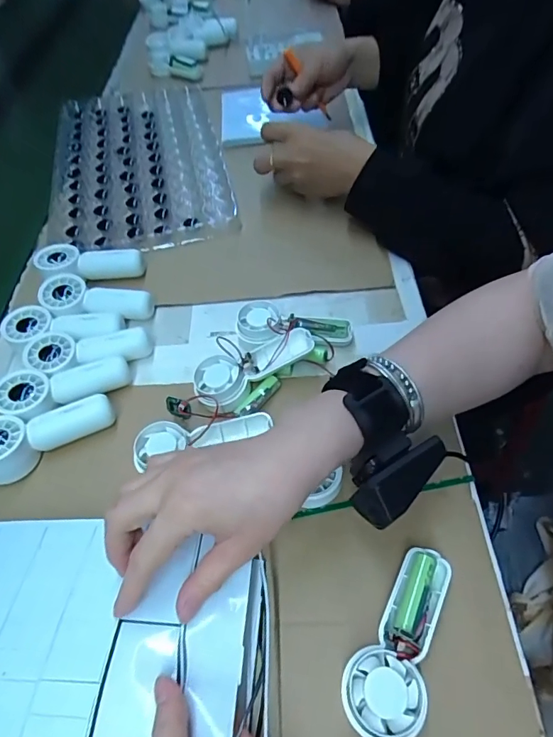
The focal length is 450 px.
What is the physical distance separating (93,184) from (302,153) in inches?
11.61

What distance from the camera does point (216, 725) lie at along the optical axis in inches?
9.03

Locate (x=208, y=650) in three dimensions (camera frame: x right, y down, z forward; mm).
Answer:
(-39, 161, 254)

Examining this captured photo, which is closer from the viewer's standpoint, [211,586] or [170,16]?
[211,586]

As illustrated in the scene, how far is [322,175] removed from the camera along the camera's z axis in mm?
507

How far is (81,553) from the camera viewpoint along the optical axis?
29.6 cm

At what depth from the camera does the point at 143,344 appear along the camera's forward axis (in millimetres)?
434

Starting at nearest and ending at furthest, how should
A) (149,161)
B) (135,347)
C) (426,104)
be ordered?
(135,347) < (426,104) < (149,161)

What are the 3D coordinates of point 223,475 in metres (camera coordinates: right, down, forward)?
(-0.029, 0.059, 0.248)

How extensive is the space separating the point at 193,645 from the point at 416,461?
17.2cm

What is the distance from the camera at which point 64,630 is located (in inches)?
10.35

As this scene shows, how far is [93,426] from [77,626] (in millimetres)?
163

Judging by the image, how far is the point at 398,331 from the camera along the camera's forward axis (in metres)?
0.45

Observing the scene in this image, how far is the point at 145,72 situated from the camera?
0.82 metres

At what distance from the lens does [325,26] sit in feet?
3.62

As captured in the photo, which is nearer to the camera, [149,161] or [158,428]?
[158,428]

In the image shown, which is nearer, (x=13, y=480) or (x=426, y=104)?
(x=13, y=480)

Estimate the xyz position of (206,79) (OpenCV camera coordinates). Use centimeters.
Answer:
(-11.9, -48.8, 78.7)

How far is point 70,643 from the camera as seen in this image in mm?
256

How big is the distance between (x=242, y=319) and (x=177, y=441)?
141mm

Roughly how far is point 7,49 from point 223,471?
160.9 centimetres

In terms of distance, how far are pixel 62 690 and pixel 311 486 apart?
0.566 feet

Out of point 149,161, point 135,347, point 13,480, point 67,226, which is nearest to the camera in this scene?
point 13,480
